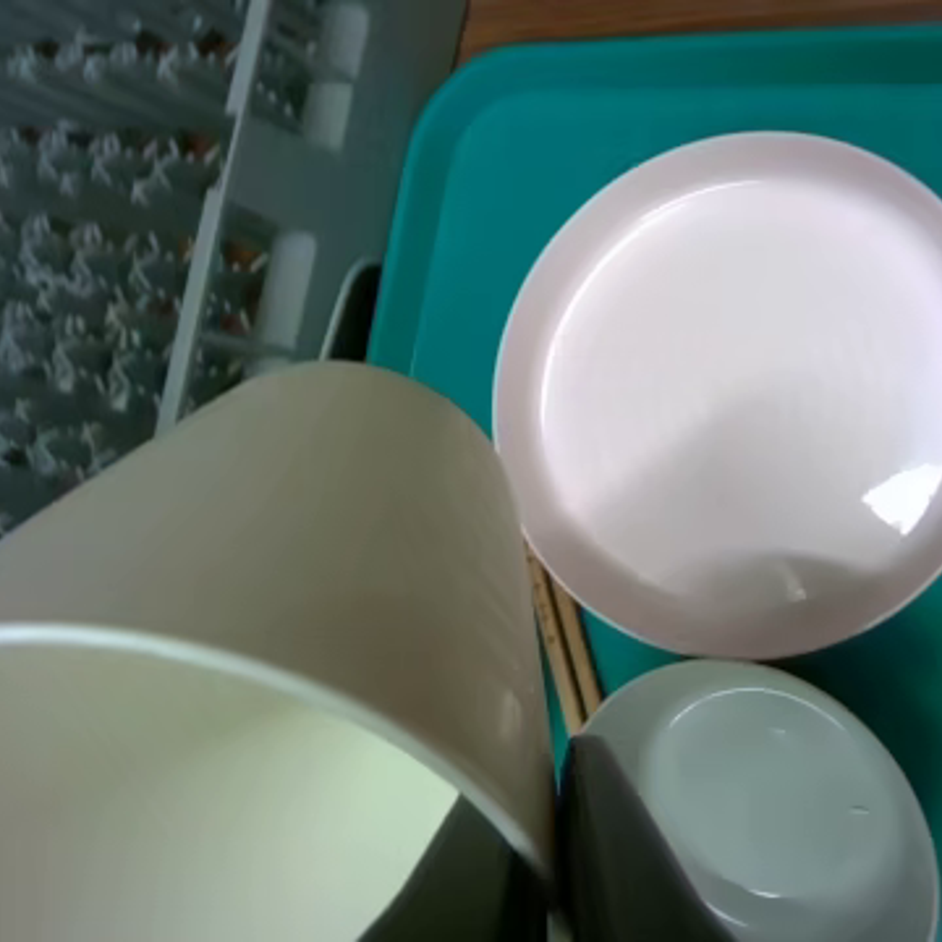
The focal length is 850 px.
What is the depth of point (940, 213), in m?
0.266
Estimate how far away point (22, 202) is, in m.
0.507
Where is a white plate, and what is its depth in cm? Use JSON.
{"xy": [754, 357], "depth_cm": 30.9}
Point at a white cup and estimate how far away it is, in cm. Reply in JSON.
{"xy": [150, 741], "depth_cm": 11.3}
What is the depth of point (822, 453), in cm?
29.6
